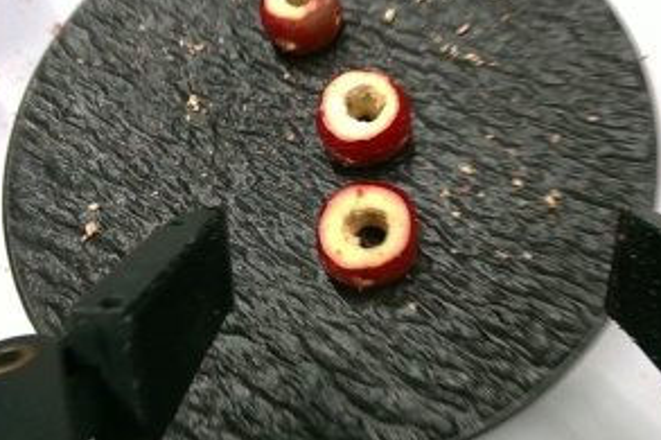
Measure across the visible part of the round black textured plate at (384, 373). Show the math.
True size: about 20.2 cm
Edge pixels: (5, 187), (653, 187)
Apparent size = 653 - 5 = 648 px
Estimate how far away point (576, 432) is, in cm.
14.0
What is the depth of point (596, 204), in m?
0.144
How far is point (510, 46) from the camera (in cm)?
17.2
